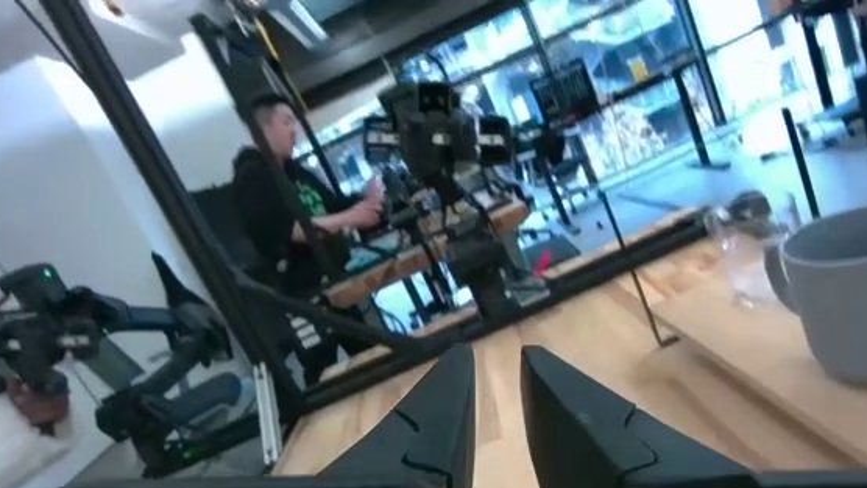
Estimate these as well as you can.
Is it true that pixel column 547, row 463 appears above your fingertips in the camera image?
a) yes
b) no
b

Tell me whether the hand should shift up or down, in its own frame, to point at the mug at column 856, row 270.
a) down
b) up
a

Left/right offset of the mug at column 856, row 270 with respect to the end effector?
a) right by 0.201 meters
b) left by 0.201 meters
a

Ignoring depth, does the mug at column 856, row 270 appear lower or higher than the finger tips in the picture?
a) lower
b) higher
b

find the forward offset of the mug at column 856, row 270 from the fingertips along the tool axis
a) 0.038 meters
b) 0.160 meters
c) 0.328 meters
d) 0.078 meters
b

